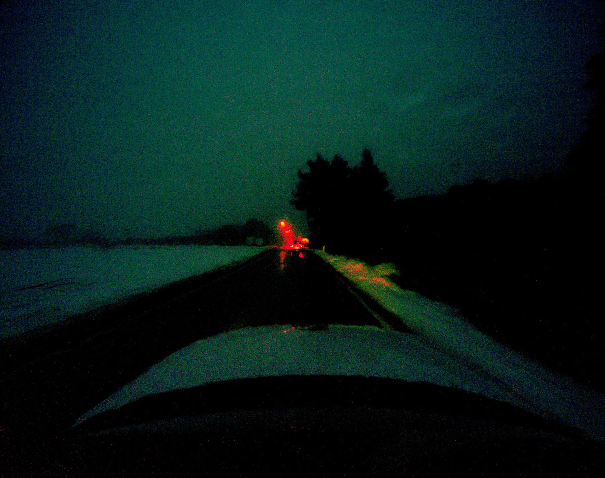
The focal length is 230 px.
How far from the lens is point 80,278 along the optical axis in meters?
8.85

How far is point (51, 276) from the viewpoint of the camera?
9.35m

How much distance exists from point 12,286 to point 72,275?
1.90m

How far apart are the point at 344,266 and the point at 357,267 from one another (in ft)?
2.57

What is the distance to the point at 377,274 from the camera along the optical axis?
907cm

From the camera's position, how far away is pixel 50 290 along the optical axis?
7248 mm

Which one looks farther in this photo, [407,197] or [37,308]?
[407,197]

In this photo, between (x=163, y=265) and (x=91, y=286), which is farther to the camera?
(x=163, y=265)

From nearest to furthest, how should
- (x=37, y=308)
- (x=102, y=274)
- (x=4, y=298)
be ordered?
(x=37, y=308) → (x=4, y=298) → (x=102, y=274)

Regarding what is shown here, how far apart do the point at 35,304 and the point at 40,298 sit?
645 millimetres

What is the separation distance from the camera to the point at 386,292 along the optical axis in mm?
6656

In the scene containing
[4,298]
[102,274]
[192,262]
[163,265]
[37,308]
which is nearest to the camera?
[37,308]

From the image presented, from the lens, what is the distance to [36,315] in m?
4.60

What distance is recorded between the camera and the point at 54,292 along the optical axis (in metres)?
7.11

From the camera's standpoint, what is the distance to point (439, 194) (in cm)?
886

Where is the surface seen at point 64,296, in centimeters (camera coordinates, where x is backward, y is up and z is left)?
(-688, -178, 736)

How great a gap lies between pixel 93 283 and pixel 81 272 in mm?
3345

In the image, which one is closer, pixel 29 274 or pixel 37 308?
pixel 37 308

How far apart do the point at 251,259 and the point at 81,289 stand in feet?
33.6

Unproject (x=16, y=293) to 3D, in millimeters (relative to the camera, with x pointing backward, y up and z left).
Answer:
(-6736, -1653, 8646)

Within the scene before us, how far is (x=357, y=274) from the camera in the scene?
9508 millimetres

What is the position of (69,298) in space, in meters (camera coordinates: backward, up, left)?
(-6.81, -1.80, 7.14)

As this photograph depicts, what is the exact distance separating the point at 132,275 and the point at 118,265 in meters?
4.26
